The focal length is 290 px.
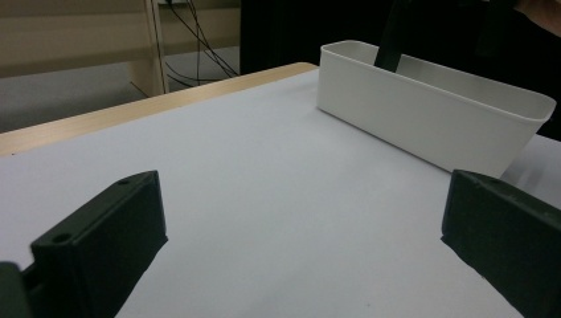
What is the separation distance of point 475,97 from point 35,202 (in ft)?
1.70

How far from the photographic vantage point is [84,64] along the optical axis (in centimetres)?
139.2

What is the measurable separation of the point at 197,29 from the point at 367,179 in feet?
5.28

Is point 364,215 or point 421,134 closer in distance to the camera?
point 364,215

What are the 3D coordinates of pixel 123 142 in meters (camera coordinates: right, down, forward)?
(-0.191, -0.021, 0.348)

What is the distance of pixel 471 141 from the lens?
0.32 meters

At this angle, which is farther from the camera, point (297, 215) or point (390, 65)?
point (390, 65)

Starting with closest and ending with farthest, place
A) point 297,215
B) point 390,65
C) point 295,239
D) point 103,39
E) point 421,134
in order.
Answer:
point 295,239, point 297,215, point 421,134, point 390,65, point 103,39

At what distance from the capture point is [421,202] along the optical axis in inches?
12.46

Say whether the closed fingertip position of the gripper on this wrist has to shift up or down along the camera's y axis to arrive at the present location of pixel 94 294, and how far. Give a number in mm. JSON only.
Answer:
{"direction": "down", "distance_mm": 20}

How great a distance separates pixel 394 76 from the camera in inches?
13.83

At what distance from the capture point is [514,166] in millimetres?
400

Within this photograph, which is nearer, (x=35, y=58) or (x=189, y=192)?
(x=189, y=192)

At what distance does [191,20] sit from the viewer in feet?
5.25

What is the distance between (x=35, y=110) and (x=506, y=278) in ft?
6.95

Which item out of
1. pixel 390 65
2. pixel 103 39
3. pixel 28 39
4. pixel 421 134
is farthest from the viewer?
pixel 103 39

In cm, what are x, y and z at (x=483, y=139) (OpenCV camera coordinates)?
(22.4, -2.2, 31.4)

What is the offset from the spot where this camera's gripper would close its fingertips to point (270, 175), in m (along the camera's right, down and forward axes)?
(-0.021, 0.011, 0.213)

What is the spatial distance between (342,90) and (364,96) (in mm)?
36

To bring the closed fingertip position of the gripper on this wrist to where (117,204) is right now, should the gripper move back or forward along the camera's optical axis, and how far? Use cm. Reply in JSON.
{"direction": "back", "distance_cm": 4.7}

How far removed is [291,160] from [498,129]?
0.23 m

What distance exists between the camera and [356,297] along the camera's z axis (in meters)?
0.22

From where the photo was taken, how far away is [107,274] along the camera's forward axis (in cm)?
6.2

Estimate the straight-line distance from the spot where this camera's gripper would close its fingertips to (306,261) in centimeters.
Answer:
14.9

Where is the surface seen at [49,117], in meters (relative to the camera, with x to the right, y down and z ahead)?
(-1.281, -0.233, 1.577)

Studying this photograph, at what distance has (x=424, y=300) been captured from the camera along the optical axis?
0.730 ft

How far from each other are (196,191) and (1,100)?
2.04 m
